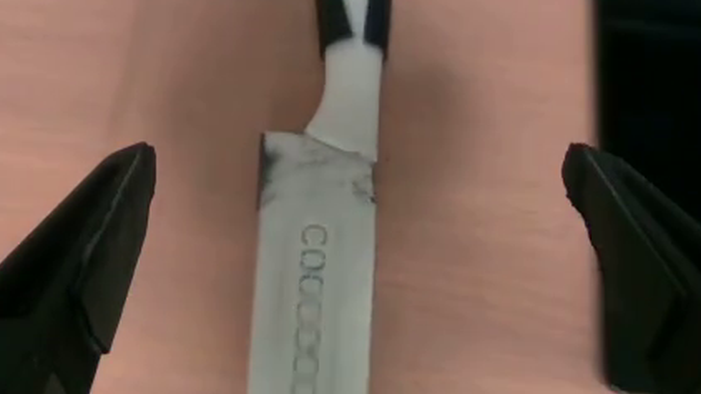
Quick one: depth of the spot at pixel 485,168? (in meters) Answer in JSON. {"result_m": 0.20}
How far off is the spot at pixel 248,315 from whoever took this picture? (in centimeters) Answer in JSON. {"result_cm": 18}
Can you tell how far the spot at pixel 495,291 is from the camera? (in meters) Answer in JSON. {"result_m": 0.19}
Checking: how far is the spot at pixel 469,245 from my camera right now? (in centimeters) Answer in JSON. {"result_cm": 20}
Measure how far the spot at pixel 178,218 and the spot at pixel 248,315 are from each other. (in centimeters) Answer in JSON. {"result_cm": 4}
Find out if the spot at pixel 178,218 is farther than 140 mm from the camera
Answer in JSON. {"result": true}
